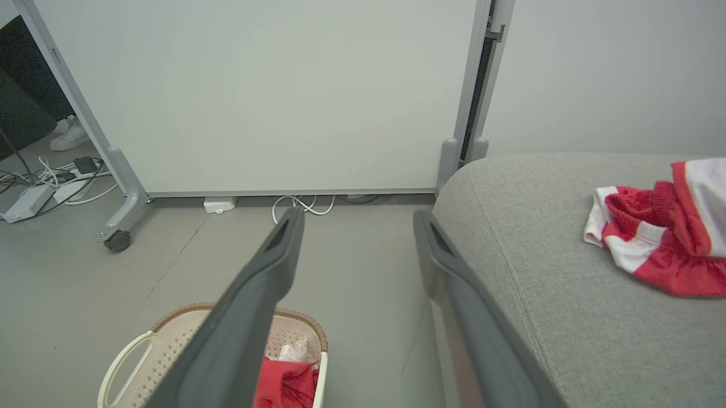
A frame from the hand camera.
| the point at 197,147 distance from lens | 76.0cm |
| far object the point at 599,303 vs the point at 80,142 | the point at 80,142 |
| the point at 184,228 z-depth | 84.2cm |
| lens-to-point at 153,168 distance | 80.8cm |
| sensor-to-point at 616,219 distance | 26.0cm |
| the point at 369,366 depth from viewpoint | 51.8cm |
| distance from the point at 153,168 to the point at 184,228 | 19.7cm |
